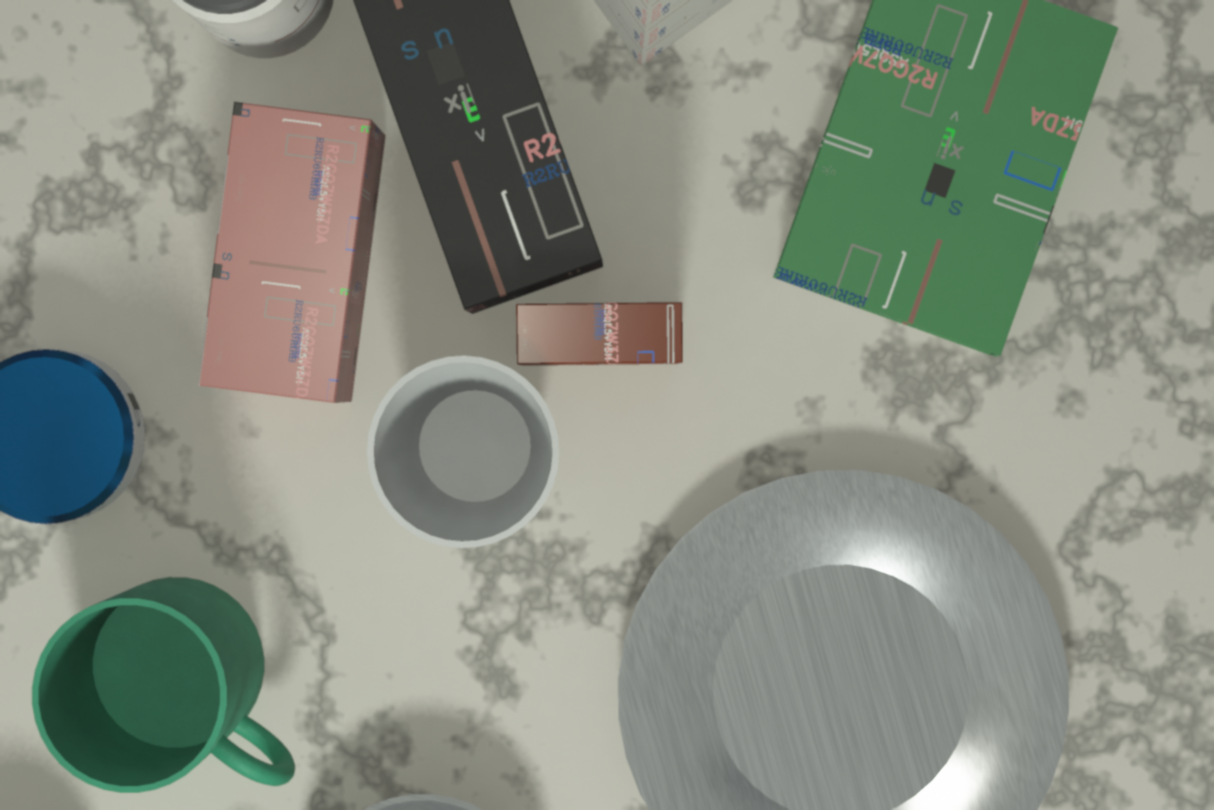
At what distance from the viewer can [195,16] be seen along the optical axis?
103.5 centimetres

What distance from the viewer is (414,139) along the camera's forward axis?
1.086m

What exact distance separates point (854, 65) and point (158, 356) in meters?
0.372

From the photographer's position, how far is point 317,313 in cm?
108.2

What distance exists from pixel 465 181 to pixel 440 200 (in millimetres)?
15

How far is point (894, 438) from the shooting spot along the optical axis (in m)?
1.156

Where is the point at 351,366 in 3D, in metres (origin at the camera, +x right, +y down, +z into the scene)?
(-0.125, -0.019, 1.132)

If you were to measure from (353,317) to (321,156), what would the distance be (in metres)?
0.081

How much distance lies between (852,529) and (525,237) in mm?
220

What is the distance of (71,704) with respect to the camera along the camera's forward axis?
3.607 feet

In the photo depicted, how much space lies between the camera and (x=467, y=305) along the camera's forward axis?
108.7 centimetres

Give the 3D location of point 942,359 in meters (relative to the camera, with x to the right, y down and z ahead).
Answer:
(0.167, -0.022, 1.155)

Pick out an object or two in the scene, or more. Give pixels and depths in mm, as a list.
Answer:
- mug (156, 689): 1153 mm

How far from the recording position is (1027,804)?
114.2 cm

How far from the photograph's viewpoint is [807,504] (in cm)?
114.3

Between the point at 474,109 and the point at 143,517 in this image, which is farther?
the point at 143,517
